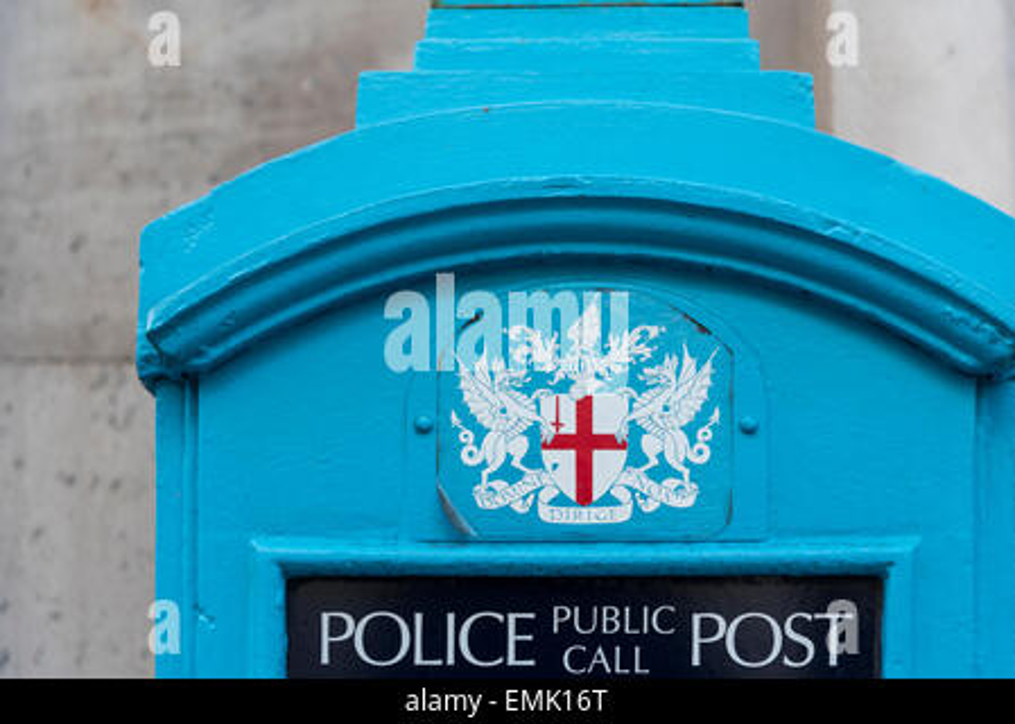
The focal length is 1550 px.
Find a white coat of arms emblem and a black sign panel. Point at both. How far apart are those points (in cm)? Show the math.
White coat of arms emblem: pixel (586, 424), depth ≈ 73.3 cm
Black sign panel: pixel (586, 627), depth ≈ 74.7 cm
Gap in the image plane ≈ 9.8 cm
Depth gap = 74.7 - 73.3 = 1.4 cm
Straight-line distance = √(gap in the image plane² + depth gap²) = √(9.8² + 1.4²) = 9.9 cm
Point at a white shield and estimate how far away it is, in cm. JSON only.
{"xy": [584, 444], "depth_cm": 73.3}
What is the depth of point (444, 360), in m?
0.74
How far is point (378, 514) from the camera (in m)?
0.74
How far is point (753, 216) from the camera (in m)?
0.72
